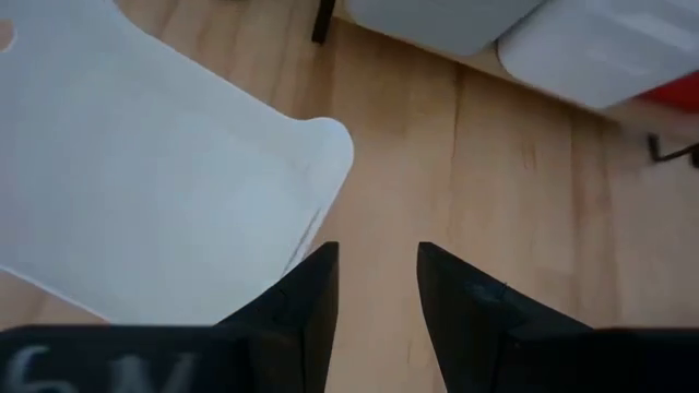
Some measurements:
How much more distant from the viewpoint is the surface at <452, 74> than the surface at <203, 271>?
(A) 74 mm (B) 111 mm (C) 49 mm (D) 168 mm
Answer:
B
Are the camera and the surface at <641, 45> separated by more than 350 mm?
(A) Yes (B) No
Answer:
B
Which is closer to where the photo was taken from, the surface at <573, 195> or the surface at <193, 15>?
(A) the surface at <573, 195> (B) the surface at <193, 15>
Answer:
B
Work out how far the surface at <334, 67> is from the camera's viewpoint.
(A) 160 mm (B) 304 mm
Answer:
B
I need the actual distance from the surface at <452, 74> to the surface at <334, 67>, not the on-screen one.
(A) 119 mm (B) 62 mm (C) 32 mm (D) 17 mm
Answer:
A
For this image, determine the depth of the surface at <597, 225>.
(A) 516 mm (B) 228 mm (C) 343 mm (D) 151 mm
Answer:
C
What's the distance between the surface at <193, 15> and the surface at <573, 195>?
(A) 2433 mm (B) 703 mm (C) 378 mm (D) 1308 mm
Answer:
C
